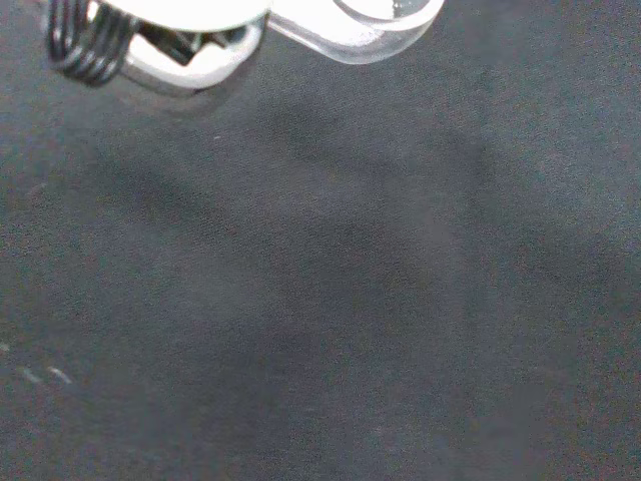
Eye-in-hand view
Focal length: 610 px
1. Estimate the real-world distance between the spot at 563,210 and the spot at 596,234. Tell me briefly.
Around 1.2 cm, point to point.
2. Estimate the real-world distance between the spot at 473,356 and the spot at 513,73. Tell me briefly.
Around 10.0 cm, point to point.
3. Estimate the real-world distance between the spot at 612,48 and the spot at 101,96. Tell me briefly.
Around 17.4 cm, point to point.
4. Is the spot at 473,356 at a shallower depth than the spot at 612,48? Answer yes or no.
Yes.
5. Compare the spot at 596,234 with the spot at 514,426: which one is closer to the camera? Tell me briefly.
The closer one is the spot at 514,426.
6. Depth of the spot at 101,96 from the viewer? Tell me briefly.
Estimated at 17.6 cm.
